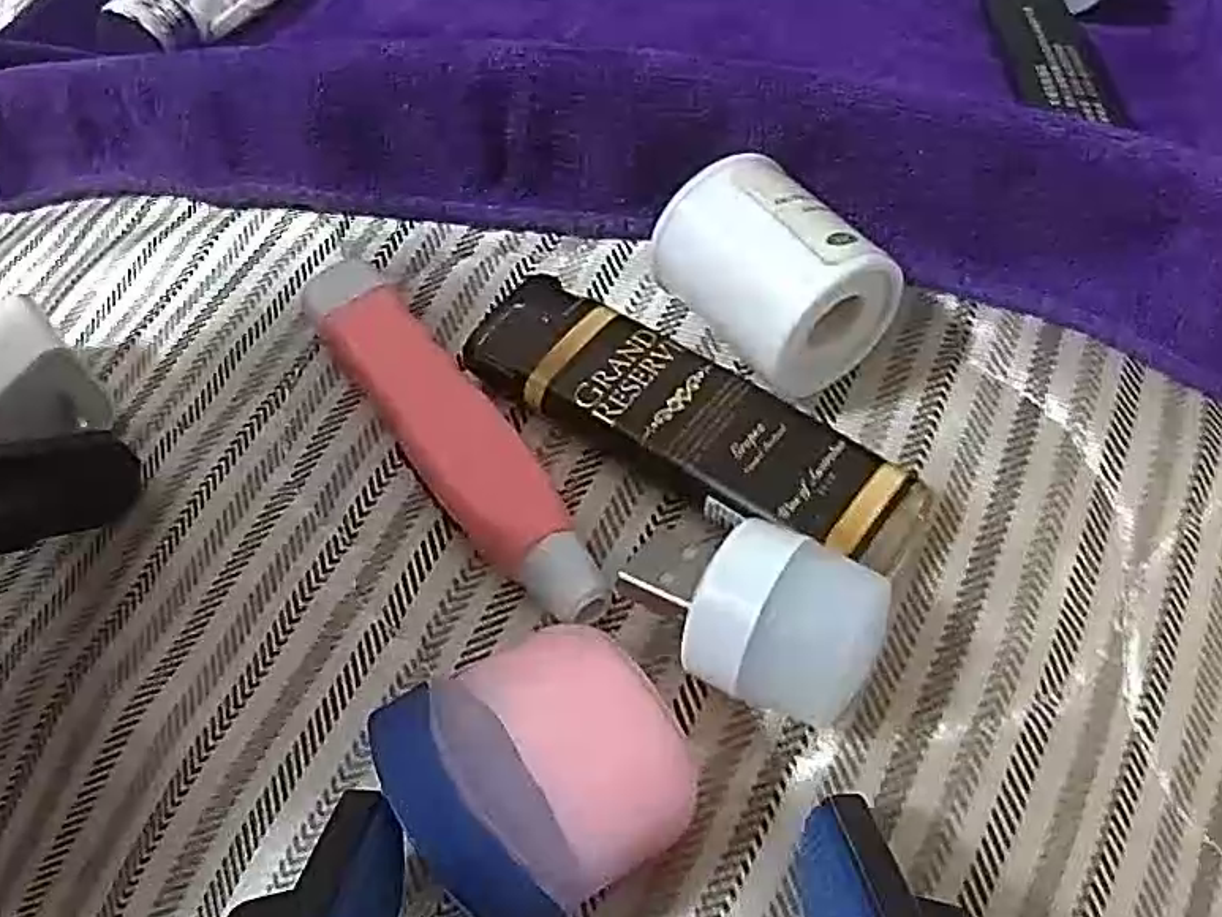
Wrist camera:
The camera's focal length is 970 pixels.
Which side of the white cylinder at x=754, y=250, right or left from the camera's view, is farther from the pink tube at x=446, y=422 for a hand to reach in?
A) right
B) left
A
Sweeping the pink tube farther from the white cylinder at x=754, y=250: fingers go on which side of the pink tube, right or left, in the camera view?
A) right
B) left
A
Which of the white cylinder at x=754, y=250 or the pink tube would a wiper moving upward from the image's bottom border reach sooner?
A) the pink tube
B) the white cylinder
A
